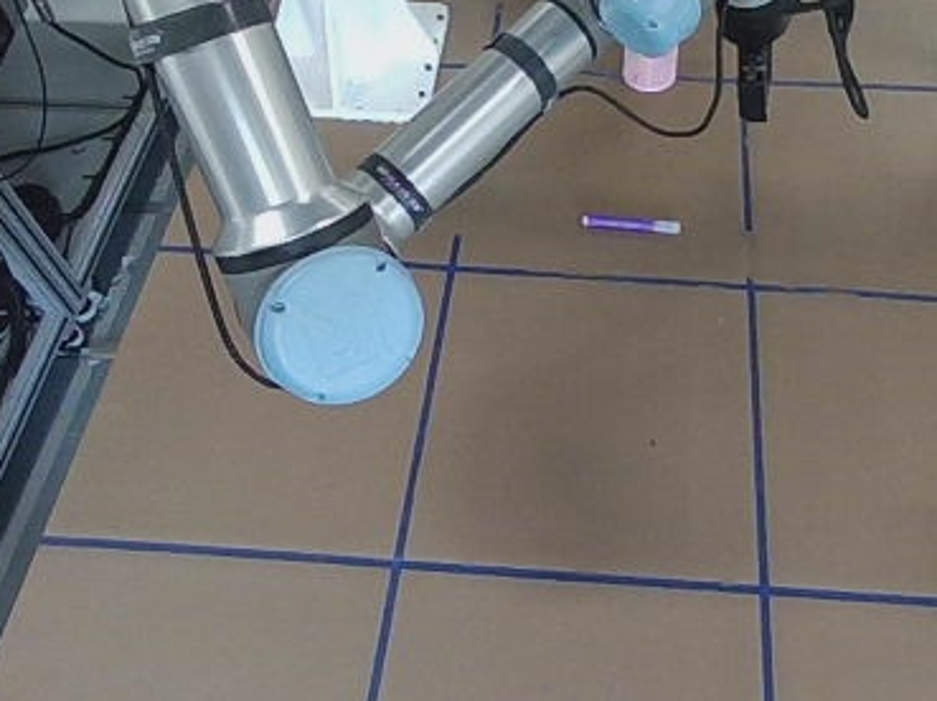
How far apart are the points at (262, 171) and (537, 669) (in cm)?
58.8
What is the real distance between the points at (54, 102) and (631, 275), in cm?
194.0
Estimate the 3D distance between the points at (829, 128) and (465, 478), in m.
0.757
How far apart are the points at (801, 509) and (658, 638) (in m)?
0.220
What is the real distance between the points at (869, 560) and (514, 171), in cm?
70.7
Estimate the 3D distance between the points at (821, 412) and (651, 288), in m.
0.269
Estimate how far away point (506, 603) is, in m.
1.000
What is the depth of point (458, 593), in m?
1.006
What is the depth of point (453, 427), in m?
1.119
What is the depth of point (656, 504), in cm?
106.3
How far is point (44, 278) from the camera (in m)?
2.034
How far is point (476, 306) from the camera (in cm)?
122.2
